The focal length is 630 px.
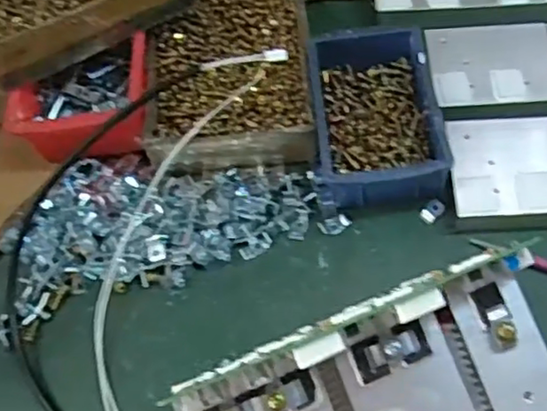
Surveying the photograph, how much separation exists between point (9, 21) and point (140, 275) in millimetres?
225

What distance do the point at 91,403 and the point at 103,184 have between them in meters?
0.17

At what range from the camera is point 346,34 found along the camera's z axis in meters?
0.51

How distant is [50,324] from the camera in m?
0.47

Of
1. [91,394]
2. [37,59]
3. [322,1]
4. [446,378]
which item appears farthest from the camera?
[322,1]

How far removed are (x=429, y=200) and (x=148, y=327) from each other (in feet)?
0.73

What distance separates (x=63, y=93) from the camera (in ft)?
1.76

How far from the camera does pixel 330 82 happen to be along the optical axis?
0.53 meters

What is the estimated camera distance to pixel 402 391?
31.3 centimetres

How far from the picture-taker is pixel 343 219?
48.2 cm

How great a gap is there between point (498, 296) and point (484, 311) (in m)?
0.01

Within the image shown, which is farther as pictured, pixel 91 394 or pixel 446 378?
pixel 91 394

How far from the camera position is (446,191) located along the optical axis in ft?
1.54

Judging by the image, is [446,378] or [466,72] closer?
[446,378]

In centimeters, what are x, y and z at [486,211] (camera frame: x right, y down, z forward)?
(15.6, 0.5, 45.0)

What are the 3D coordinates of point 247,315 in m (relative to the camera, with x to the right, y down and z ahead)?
(-0.017, 0.078, 0.463)

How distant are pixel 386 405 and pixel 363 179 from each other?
18.1cm

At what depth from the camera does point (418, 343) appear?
1.029 ft

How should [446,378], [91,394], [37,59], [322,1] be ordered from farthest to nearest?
[322,1]
[37,59]
[91,394]
[446,378]

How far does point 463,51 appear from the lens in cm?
51.2

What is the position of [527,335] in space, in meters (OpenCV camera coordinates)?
(0.132, 0.067, 0.317)

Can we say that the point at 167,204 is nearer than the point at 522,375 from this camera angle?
No
